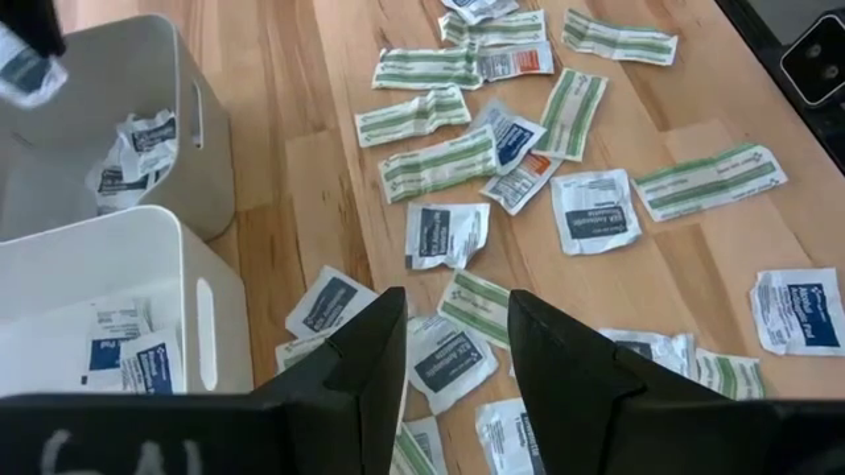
After rotating this photo by 180 degrees, is the green-and-white strip at (710,182) to the left or right of the green strip at (462,316)?
Left.
To reach the green-and-white strip at (710,182) starting at the green strip at (462,316), which would be the wrong way to move in the image, left or right?
Left.
